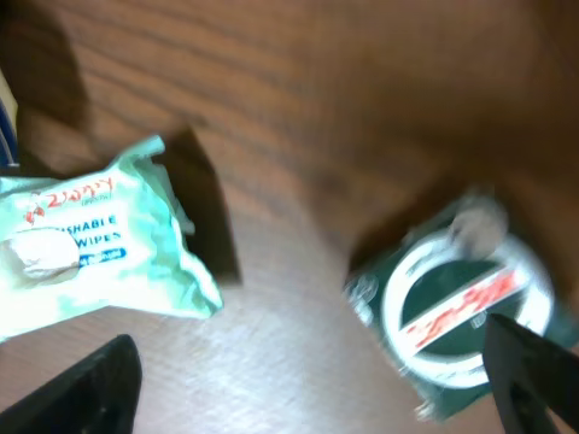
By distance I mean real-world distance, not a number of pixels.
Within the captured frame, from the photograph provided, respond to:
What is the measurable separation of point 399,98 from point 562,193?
0.244 ft

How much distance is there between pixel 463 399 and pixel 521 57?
0.437ft

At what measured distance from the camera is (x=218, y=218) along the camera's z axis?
0.176m

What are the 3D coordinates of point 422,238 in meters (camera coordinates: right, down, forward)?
(0.048, 0.008, 0.139)

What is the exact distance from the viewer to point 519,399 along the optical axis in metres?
0.082

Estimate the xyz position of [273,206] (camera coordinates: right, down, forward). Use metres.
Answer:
(-0.007, -0.005, 0.171)

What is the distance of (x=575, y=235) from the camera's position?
0.151 m

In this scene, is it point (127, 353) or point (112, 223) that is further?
point (112, 223)

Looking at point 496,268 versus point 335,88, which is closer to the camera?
point 496,268

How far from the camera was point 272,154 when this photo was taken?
6.68 inches

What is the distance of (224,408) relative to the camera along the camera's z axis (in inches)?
7.18

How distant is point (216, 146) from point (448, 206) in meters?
0.102

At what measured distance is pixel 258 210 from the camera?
17.3 cm

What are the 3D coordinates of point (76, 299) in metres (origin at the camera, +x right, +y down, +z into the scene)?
(-0.085, 0.033, 0.158)

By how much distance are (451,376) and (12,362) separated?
0.688 feet

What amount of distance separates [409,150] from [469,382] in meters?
0.091

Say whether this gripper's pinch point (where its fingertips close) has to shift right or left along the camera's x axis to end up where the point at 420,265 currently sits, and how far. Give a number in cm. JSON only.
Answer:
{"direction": "right", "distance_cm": 4.5}

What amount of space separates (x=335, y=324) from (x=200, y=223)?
0.246 ft

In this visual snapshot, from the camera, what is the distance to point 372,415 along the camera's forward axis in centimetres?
17.0

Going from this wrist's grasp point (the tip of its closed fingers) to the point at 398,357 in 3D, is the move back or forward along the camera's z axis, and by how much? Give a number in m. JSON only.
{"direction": "forward", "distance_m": 0.048}

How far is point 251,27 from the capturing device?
168mm

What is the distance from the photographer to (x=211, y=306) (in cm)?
16.2

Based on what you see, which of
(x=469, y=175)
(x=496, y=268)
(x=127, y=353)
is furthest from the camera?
(x=469, y=175)

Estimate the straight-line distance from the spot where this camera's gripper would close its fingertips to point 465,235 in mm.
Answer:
78

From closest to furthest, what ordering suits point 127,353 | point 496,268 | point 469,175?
1. point 127,353
2. point 496,268
3. point 469,175

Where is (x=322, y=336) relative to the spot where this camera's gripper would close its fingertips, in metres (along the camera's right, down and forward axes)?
(0.013, 0.018, 0.077)

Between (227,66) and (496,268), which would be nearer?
(496,268)
